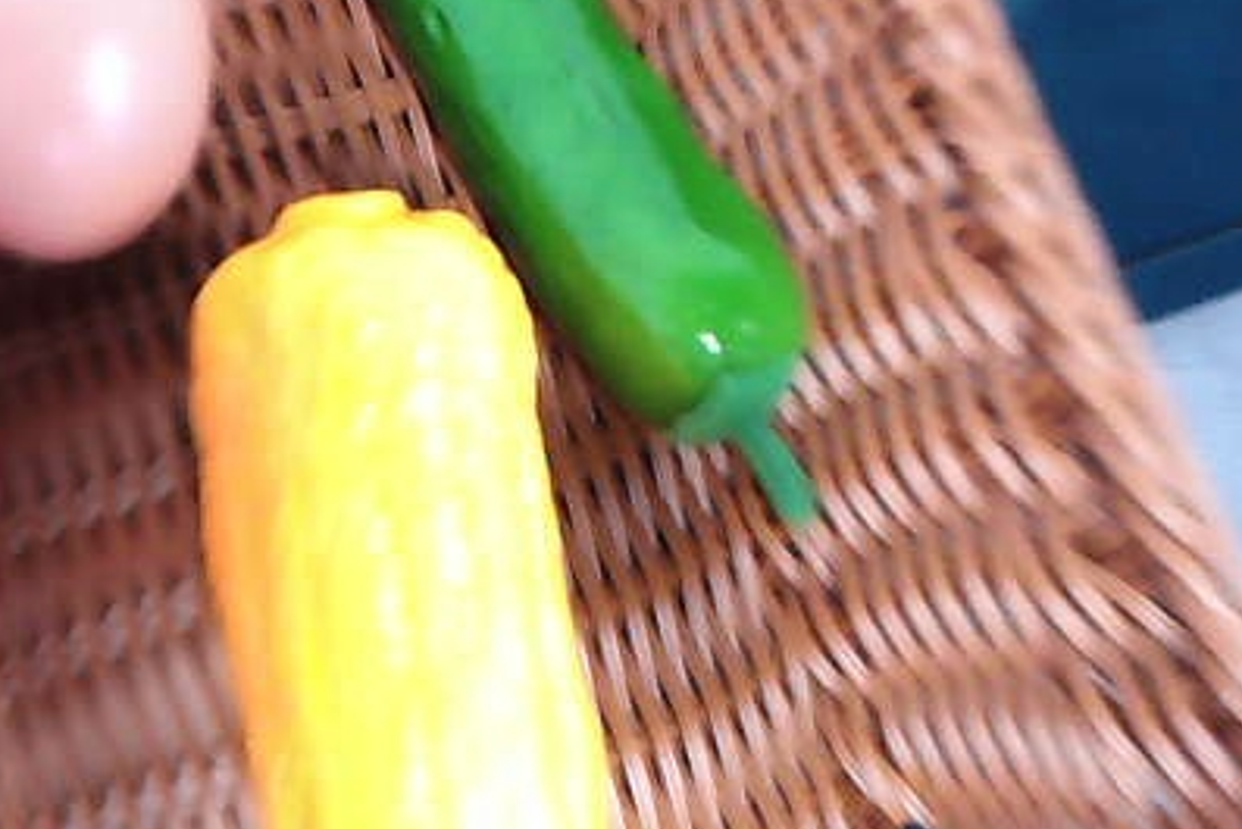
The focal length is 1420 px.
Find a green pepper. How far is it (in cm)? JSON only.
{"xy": [636, 239], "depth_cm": 19.0}
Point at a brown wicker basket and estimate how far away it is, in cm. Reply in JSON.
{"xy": [1012, 652], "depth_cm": 19.5}
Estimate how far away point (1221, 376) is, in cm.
24.7
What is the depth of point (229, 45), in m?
0.218
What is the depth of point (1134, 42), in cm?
25.4
